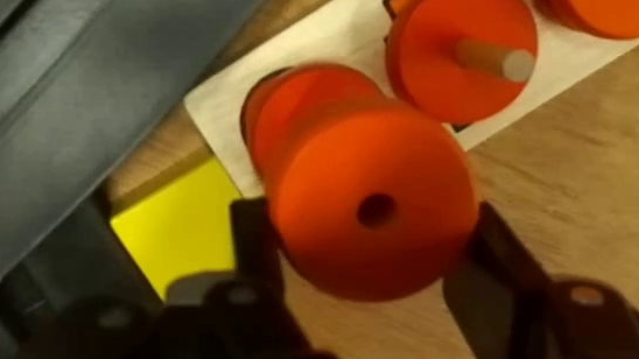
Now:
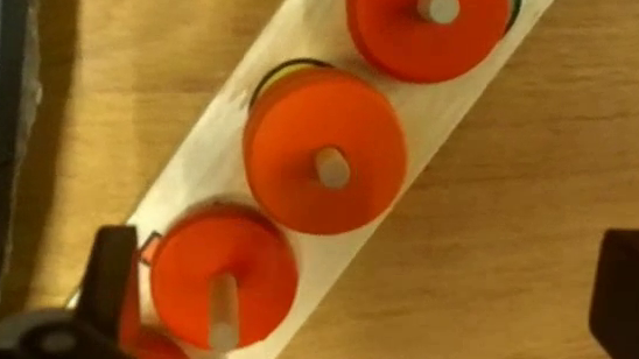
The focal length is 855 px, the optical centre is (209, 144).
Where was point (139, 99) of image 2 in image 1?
out of view
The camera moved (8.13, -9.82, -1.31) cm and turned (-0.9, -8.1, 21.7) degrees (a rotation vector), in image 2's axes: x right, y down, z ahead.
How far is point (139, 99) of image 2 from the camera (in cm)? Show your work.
Match in image 1: out of view, so can't triangulate
Depth ≈ 22.4 cm
